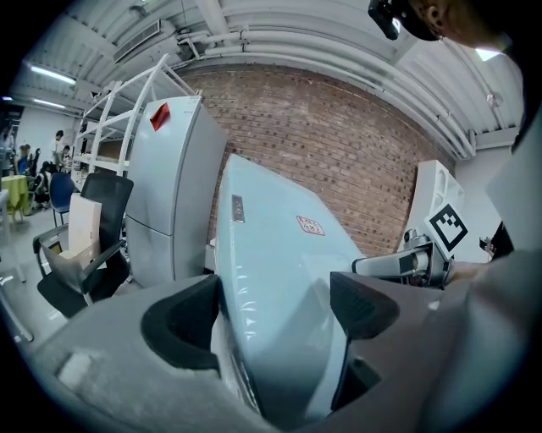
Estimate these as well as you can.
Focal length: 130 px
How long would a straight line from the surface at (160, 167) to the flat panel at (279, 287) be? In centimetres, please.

88.9

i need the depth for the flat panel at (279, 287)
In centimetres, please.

7.4

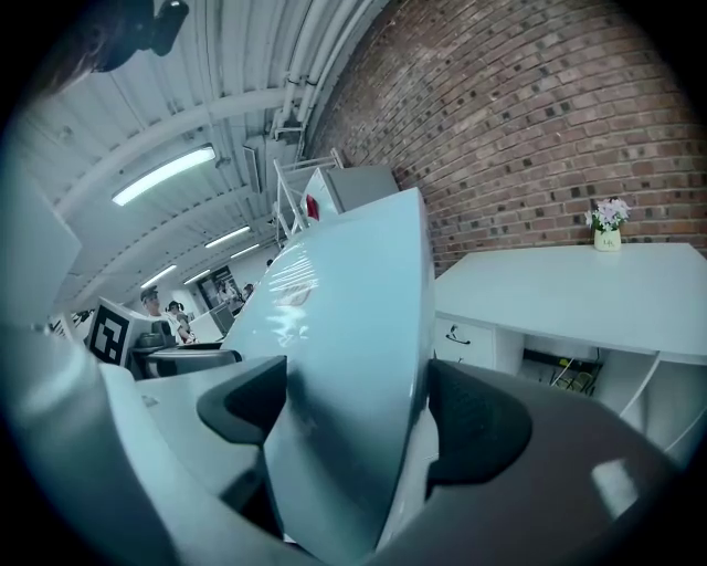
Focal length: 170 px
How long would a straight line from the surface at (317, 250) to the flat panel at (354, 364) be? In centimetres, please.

10.4

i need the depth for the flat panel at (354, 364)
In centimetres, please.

7.8

